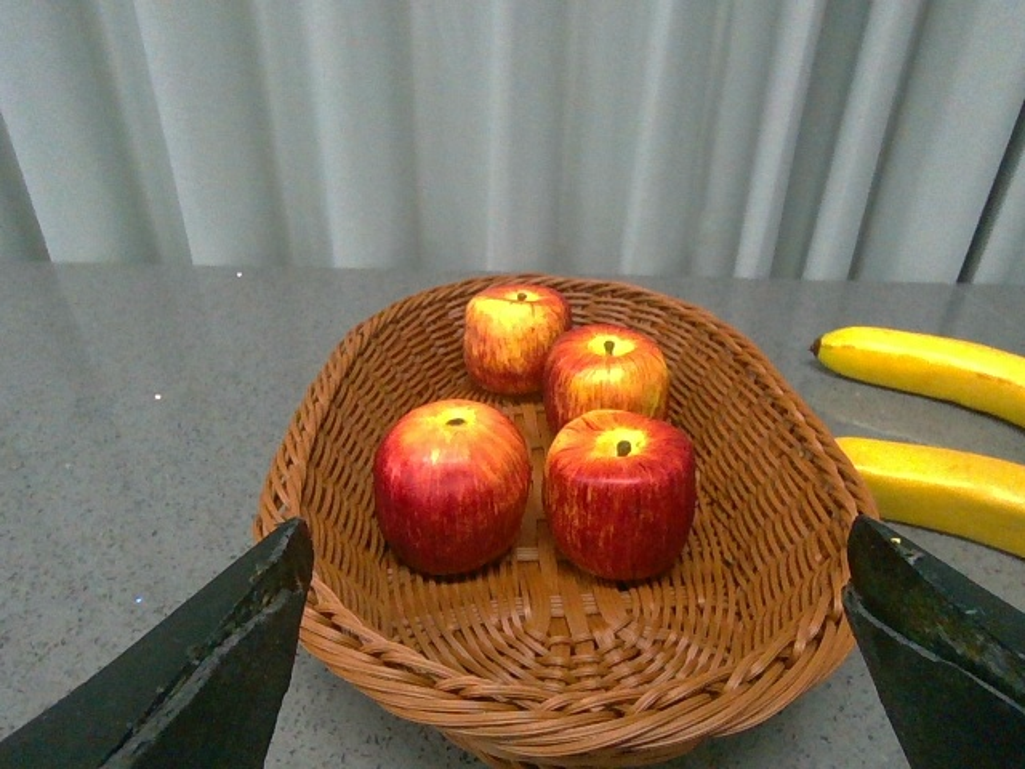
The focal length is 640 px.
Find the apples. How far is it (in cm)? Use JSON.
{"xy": [617, 489], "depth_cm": 24.6}
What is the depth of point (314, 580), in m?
0.20
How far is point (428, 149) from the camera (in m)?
0.66
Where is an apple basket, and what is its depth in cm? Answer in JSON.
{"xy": [561, 705], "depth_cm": 16.7}
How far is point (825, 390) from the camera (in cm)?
46.1
